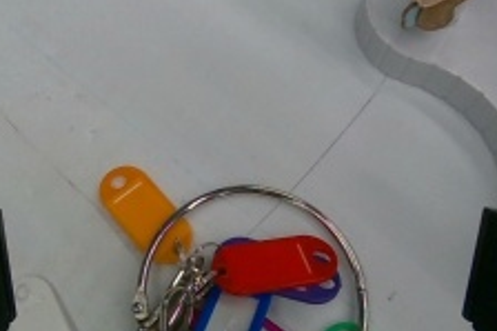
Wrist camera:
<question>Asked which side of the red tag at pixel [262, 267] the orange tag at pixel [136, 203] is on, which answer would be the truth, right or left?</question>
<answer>left</answer>
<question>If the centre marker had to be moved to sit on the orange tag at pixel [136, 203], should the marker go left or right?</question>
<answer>left</answer>
